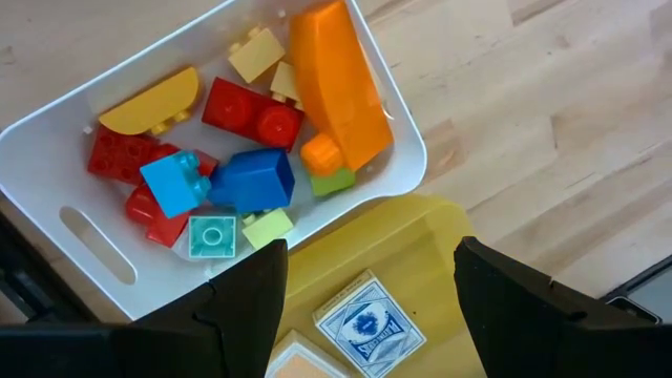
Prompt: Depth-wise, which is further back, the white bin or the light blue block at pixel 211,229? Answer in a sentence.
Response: Of the white bin and the light blue block at pixel 211,229, the one farther from the camera is the light blue block.

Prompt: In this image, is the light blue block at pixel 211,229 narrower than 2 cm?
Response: nope

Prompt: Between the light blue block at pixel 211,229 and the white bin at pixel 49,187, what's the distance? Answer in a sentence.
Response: As the crow flies, the light blue block at pixel 211,229 to the white bin at pixel 49,187 is 9.3 cm.

